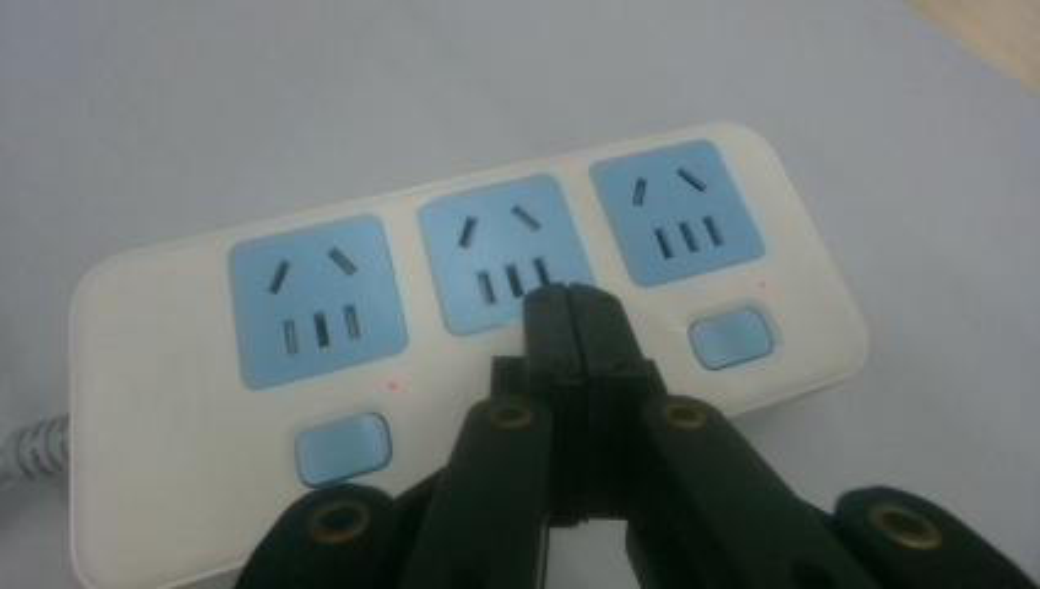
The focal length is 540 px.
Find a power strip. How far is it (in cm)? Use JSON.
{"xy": [288, 339], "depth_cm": 11.0}
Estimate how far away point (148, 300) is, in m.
0.112
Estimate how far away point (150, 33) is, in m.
0.173
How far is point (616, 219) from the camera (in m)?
0.124
